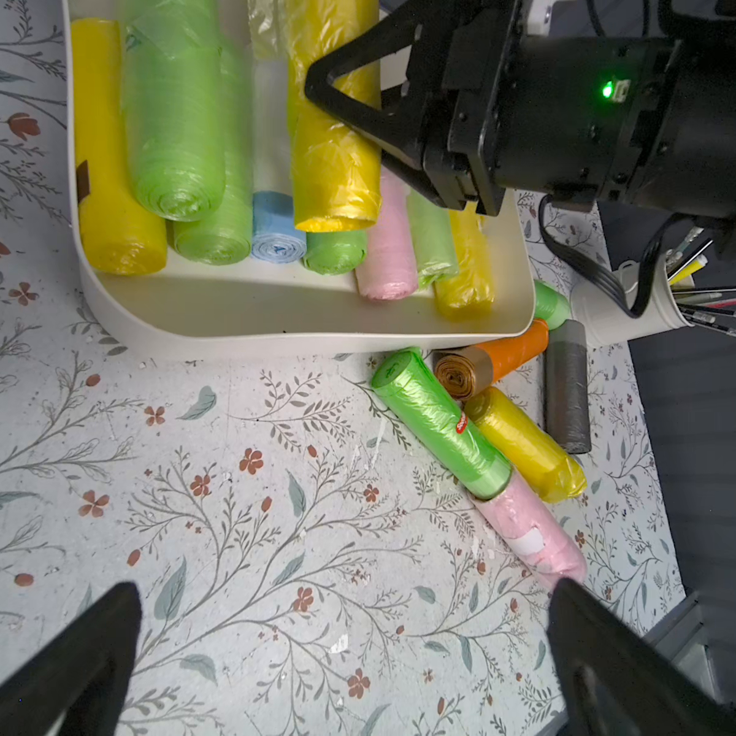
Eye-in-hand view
the pink roll seen at 515,512 left/right from fingers (centimeters): right by 15.1
lateral correction for the yellow roll seen at 122,233: left
distance from fingertips to the green roll seen at 405,384 (centimeters): 23.7
the yellow roll seen at 122,233 depth along approach from the fingertips (centimeters): 16.5
